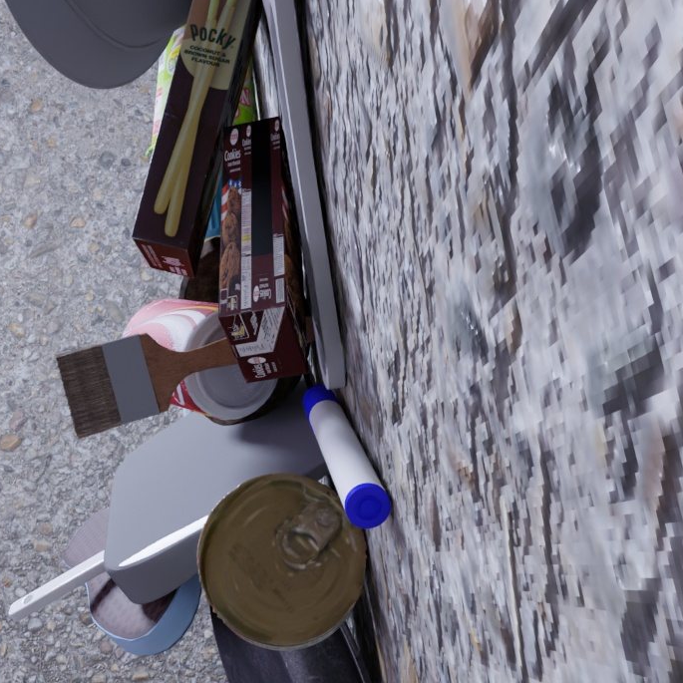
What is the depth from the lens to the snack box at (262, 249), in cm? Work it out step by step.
Edge pixels: (244, 123), (266, 380)
Physical size parallel to the image plane: about 13.5 cm
Size in the image = sqrt((266 - 244)^2 + (380 - 123)^2) = 258 px
Focal length: about 910 px
Distance from the camera = focal length * physical size / size in the image = 910 * 13.5 / 258 = 47.6 cm
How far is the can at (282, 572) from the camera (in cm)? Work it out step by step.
Edge pixels: (282, 473), (282, 650)
Physical size parallel to the image plane: about 9.3 cm
Size in the image = 650 - 473 = 177 px
Distance from the camera = focal length * physical size / size in the image = 910 * 9.3 / 177 = 47.8 cm
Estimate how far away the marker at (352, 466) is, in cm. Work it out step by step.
Edge pixels: (307, 389), (379, 526)
Physical size parallel to the image plane: about 7.4 cm
Size in the image = sqrt((379 - 307)^2 + (526 - 389)^2) = 155 px
Distance from the camera = focal length * physical size / size in the image = 910 * 7.4 / 155 = 43.4 cm
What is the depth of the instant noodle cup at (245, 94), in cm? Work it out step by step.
Edge pixels: (182, 27), (147, 160)
Physical size parallel to the image plane: about 11.2 cm
Size in the image = sqrt((182 - 147)^2 + (160 - 27)^2) = 138 px
Distance from the camera = focal length * physical size / size in the image = 910 * 11.2 / 138 = 73.9 cm
